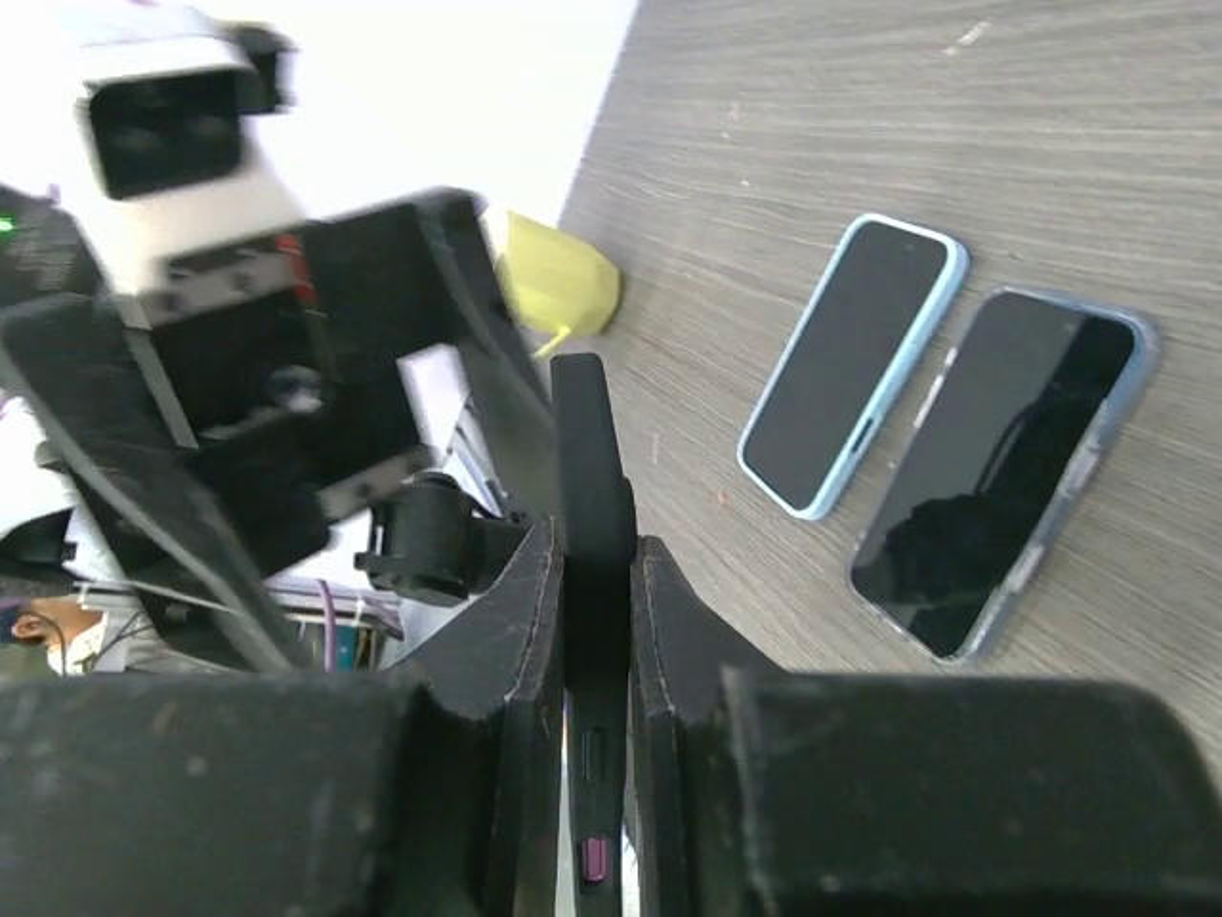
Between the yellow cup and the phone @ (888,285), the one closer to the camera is the phone.
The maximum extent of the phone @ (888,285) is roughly 15 cm.
